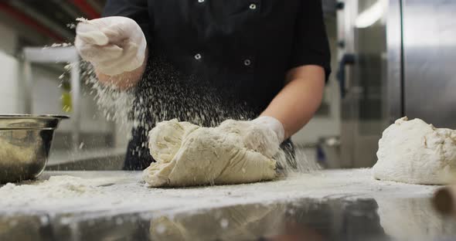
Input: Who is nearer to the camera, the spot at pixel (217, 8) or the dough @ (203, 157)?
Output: dough @ (203, 157)
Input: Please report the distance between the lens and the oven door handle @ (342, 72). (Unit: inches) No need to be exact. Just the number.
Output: 78
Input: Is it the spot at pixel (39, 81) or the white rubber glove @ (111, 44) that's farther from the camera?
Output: spot at pixel (39, 81)
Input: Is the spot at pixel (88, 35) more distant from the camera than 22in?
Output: Yes.
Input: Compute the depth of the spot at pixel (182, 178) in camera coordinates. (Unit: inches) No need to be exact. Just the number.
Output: 38
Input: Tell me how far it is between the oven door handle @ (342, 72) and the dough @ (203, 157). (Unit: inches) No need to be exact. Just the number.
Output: 44
